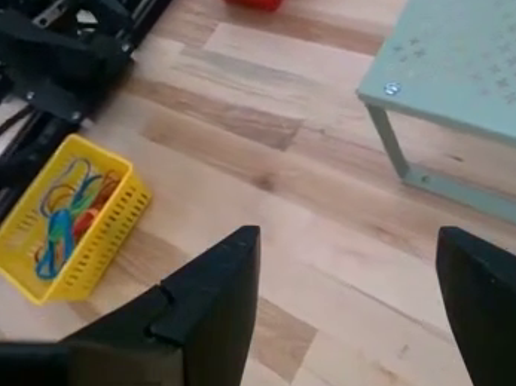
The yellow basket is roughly 153 millimeters across.
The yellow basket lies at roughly 502 millimeters from the camera.
